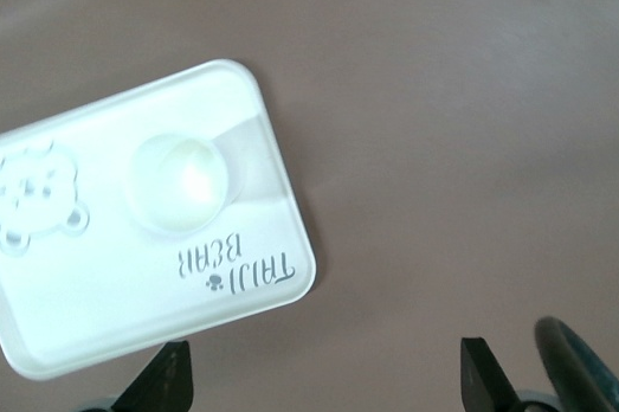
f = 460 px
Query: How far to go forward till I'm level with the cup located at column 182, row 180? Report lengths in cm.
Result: roughly 25.0 centimeters
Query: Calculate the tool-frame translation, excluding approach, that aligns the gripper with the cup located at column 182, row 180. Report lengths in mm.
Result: left: 141 millimeters, up: 30 millimeters
